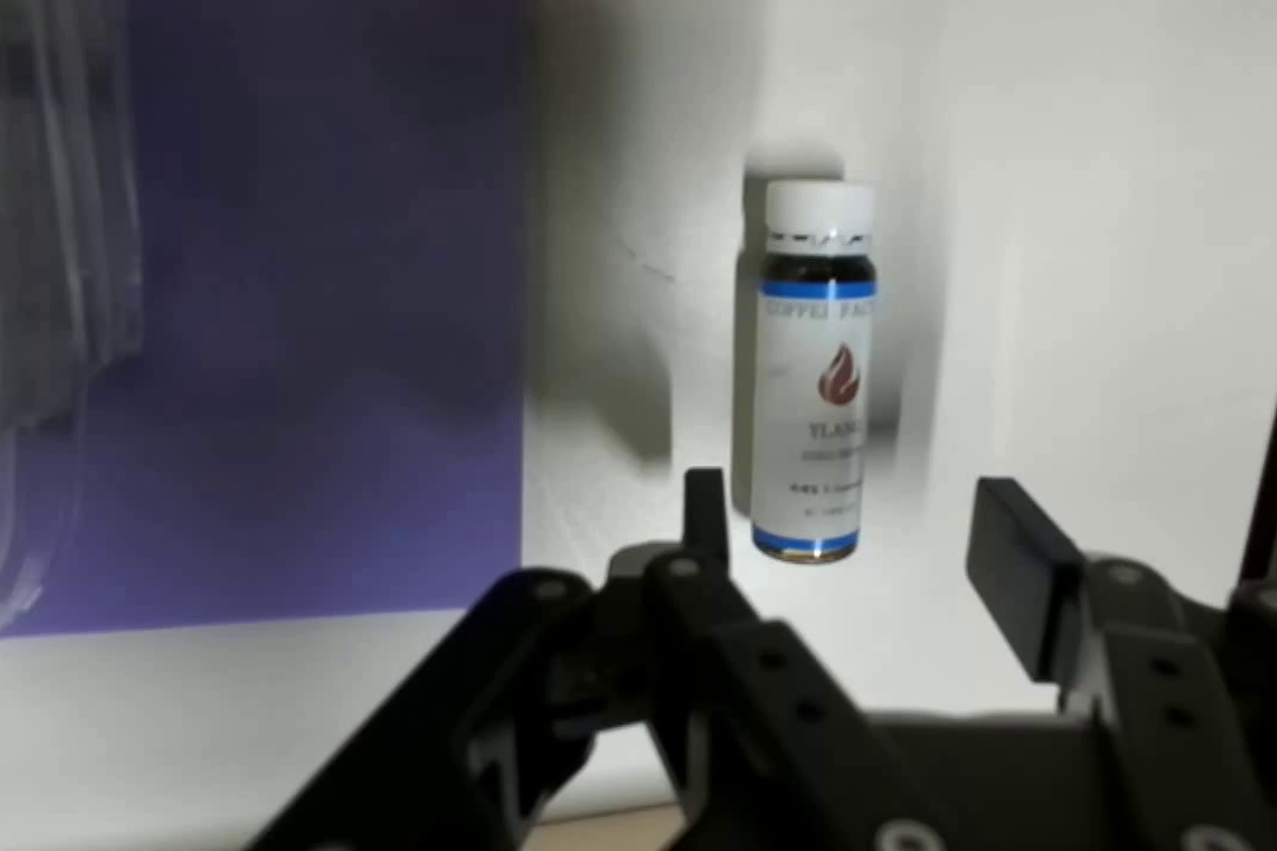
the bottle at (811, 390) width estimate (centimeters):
2.3
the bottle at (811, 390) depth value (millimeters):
178
